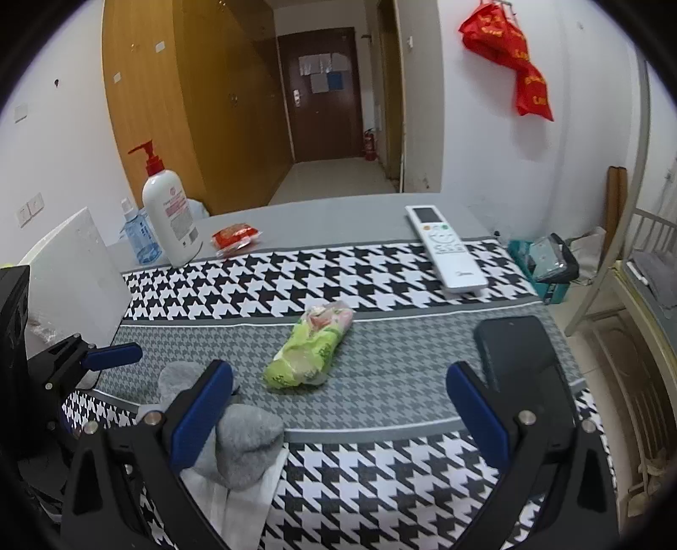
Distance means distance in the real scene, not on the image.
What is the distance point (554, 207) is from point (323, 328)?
5.600 feet

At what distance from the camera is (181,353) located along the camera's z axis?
22.7cm

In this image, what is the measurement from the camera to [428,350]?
0.21m

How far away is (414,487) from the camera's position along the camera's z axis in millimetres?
128

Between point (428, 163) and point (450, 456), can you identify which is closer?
point (450, 456)

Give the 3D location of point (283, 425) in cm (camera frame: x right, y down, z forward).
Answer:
(-4.0, 9.8, 16.5)

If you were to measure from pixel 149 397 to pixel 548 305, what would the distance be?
1671 mm

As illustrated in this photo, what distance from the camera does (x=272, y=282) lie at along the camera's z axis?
0.30m

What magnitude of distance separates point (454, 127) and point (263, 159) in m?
1.89

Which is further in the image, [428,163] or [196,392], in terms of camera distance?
[428,163]

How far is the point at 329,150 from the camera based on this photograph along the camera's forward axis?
3364mm

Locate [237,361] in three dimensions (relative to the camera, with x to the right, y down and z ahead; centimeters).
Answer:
(-9.2, 6.6, 21.6)

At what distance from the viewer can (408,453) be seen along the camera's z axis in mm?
147

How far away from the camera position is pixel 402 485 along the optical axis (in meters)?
0.13

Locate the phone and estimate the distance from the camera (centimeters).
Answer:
(518, 354), 17.6 centimeters

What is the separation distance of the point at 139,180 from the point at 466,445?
6.133 ft

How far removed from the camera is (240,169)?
1715 mm

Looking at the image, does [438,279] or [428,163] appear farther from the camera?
[428,163]
